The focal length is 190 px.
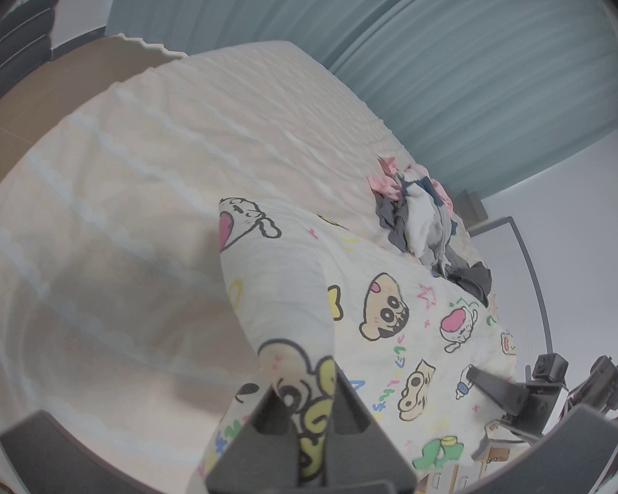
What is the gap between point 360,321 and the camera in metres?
0.096

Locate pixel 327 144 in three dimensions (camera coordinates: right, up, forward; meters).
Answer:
(0.040, 0.232, 0.409)

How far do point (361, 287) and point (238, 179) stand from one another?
0.671 ft

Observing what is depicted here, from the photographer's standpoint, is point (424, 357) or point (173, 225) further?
point (173, 225)

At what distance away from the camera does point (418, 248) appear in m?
0.437

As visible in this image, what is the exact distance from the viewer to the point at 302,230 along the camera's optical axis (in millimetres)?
91

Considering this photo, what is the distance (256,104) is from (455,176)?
69.88 inches

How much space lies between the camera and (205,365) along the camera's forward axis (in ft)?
0.405

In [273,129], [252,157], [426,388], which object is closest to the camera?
[426,388]

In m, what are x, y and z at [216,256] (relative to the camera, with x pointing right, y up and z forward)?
(-0.083, -0.008, 0.164)

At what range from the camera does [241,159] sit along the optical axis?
9.72 inches

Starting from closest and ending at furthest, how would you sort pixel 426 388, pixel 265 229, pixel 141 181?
pixel 265 229 → pixel 426 388 → pixel 141 181

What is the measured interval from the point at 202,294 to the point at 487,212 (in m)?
2.194

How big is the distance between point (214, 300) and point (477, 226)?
82.22 inches

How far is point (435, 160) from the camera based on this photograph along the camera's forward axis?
51.72 inches

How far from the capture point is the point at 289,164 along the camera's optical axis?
0.994 feet

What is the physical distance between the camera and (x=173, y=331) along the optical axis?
0.116 metres

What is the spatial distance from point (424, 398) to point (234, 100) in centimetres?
47.3

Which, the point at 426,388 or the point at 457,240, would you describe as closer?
the point at 426,388

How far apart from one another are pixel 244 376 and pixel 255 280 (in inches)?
4.94

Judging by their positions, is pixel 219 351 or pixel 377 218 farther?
pixel 377 218

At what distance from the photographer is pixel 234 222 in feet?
0.267

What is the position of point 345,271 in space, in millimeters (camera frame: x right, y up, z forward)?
(19, -13, 102)
